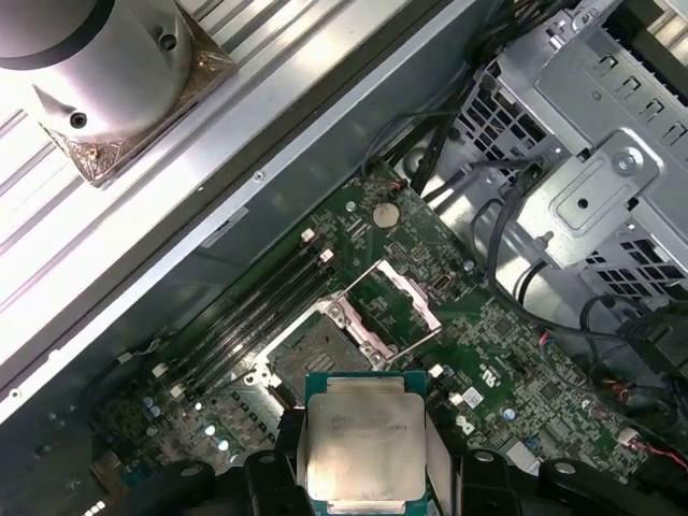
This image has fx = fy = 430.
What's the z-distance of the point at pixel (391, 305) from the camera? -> 32.5 cm
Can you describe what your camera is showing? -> My gripper is holding a computer processor above a green motherboard with an open CPU socket, inside a metal computer case.
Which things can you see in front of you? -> I can see a processor, a green motherboard with an open CPU socket, a coin battery, black cables, a metal case and a silver cylindrical base on a ridged surface.
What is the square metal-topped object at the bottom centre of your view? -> A computer processor (CPU)
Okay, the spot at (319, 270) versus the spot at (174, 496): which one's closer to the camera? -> The spot at (174, 496)
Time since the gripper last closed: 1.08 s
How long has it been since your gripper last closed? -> 1.08 s
